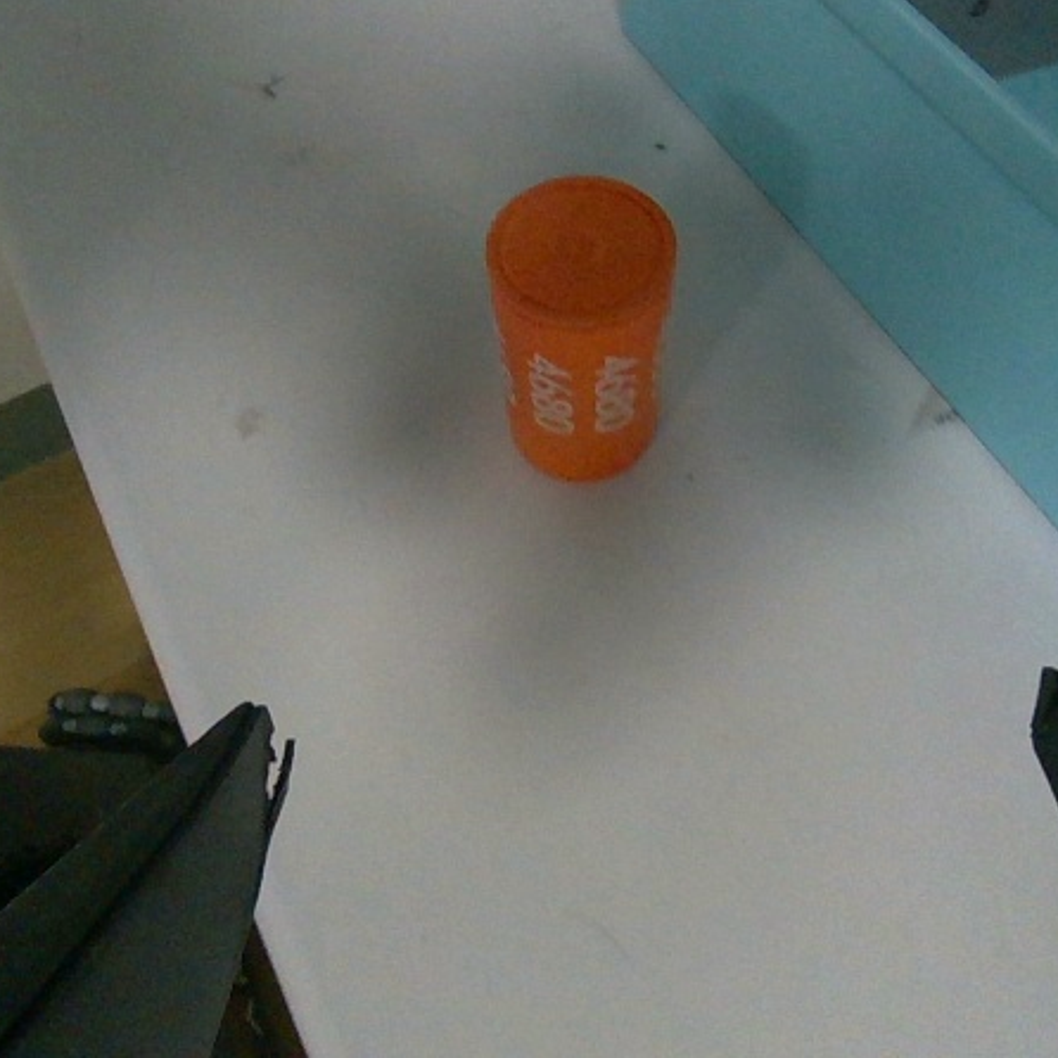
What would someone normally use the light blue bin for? It would normally be used for holding or storing things.
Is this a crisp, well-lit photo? No, it looks rather dim, soft and grainy.
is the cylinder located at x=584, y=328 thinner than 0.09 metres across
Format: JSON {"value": true}
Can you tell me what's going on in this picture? An orange cylinder with white "4680" markings stands on a white surface beside a light blue bin, with dark gripper fingers at the edges of the view.
